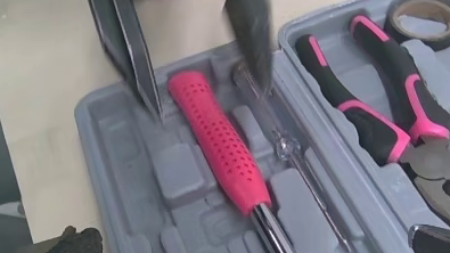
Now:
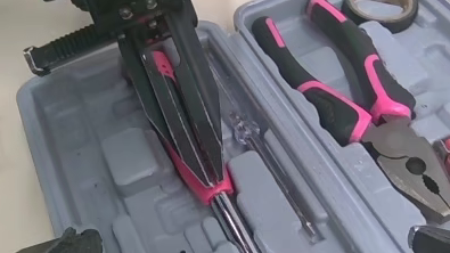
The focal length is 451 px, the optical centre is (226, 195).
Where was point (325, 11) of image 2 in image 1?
[367, 30]
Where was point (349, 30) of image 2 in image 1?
[390, 48]
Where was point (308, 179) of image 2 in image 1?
[345, 198]
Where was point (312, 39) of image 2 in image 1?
[354, 57]
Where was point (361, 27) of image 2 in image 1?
[403, 46]
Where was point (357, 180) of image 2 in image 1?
[393, 200]
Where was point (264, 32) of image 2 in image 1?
[307, 50]
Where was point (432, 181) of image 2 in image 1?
out of view
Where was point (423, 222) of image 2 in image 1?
out of view
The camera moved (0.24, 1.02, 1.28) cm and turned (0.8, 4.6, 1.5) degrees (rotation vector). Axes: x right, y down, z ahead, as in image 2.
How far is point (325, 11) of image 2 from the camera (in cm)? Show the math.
In image 1: (367, 30)
Lens distortion: small
Without the rotation = (367, 30) rotated by (-0.8, -4.6, -1.5) degrees = (323, 37)
Shift in y = 37 - 11 = 26 px
Pixels from centre = 37 - 195 = -158 px
Depth = (focal length × move down - pixels from centre × move ahead) / shift = (451 × 1.02 - (-158) × 1.28) / 26 = (460.02 - (-202.24)) / 26 = 662.26 / 26 = 25.5 cm
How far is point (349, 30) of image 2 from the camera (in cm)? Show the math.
In image 1: (390, 48)
Lens distortion: small
Without the rotation = (390, 48) rotated by (-0.8, -4.6, -1.5) degrees = (346, 55)
Shift in y = 55 - 30 = 25 px
Pixels from centre = 55 - 195 = -140 px
Depth = (focal length × move down - pixels from centre × move ahead) / shift = (451 × 1.02 - (-140) × 1.28) / 25 = (460.02 - (-179.2)) / 25 = 639.22 / 25 = 25.6 cm
